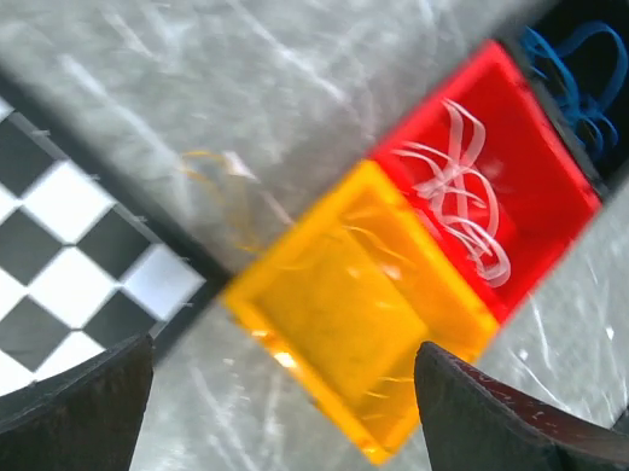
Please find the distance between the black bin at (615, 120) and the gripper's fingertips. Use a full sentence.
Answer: From the end effector fingertips to the black bin at (615, 120) it is 41.5cm.
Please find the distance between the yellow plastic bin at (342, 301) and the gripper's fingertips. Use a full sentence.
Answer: From the end effector fingertips to the yellow plastic bin at (342, 301) it is 21.1cm.
